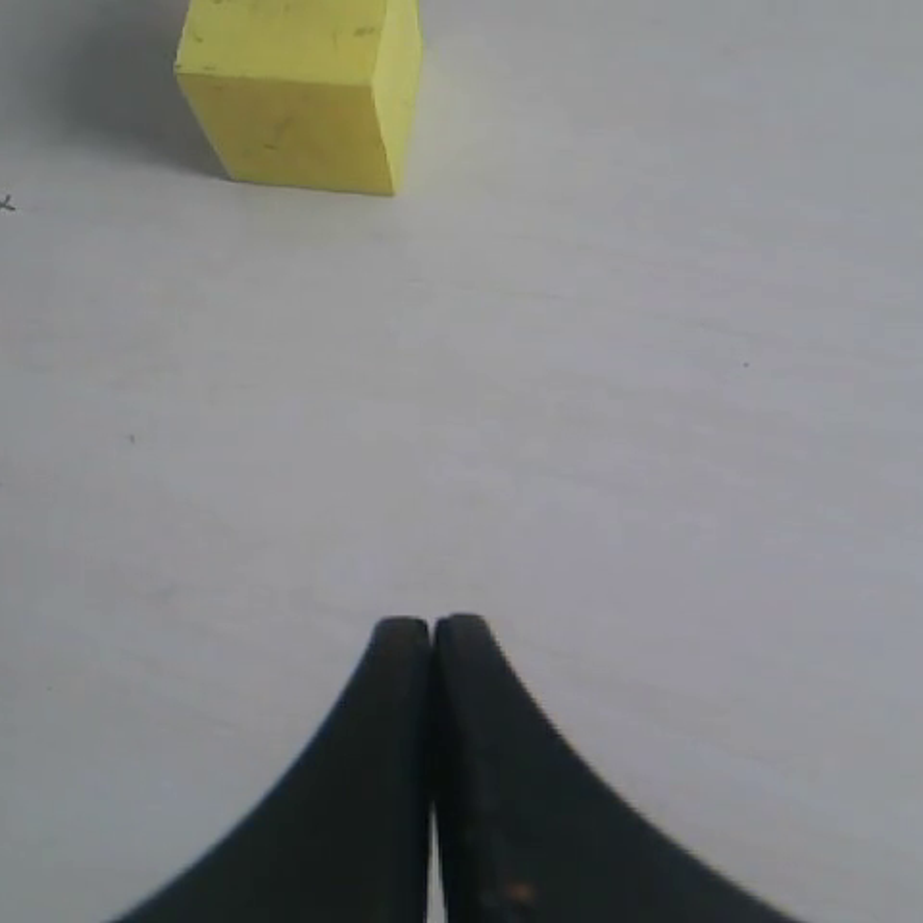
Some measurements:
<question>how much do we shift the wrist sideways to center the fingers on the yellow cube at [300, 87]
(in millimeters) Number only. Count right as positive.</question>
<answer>-34</answer>
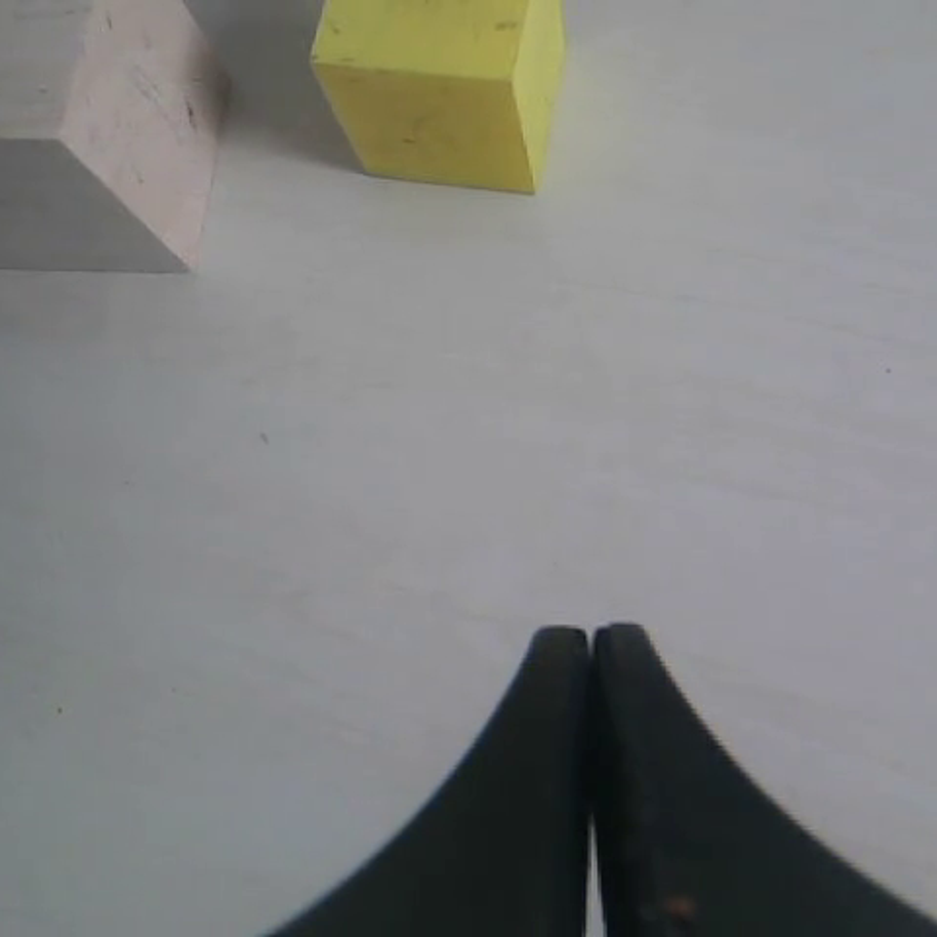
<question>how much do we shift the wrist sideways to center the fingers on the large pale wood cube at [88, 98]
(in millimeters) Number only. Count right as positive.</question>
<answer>-133</answer>
